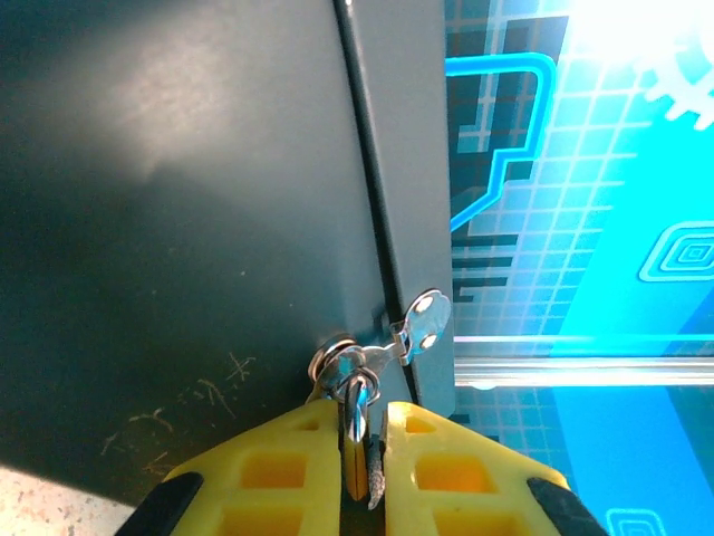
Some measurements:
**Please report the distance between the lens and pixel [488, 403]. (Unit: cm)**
76.9 cm

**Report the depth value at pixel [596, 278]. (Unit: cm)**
62.5 cm

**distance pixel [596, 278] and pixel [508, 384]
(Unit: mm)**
263 mm

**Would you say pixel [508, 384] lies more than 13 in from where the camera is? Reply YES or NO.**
YES

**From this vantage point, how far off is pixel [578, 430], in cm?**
72.3 cm

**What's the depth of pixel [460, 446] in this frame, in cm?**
7.0 cm

